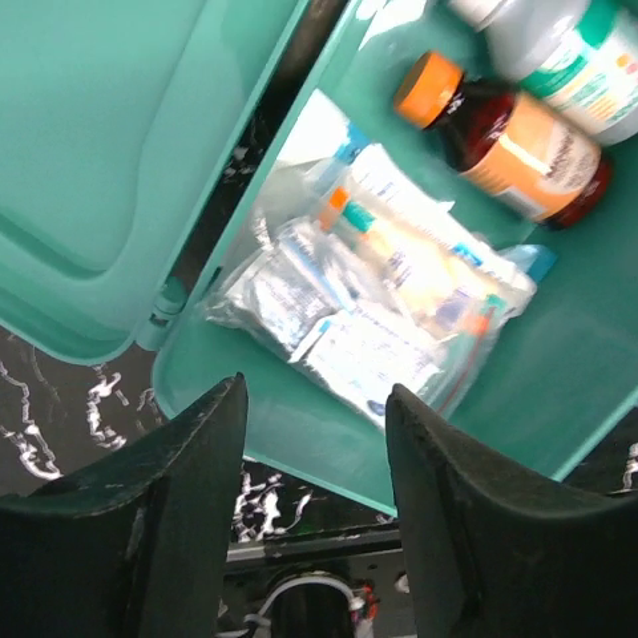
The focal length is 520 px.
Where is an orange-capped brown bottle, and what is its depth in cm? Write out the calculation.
Pixel: (532, 160)
Edges: (408, 73), (595, 205)
Span in the image = sqrt((595 - 408)^2 + (205 - 73)^2) = 229 px
Actual span: about 10.2 cm
Distance from the camera = focal length * actual span / span in the image = 520 * 10.2 / 229 = 23.2 cm
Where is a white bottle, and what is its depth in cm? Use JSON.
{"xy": [585, 56], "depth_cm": 20.6}
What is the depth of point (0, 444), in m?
0.330
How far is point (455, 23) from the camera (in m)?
0.235
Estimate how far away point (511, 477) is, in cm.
7.8
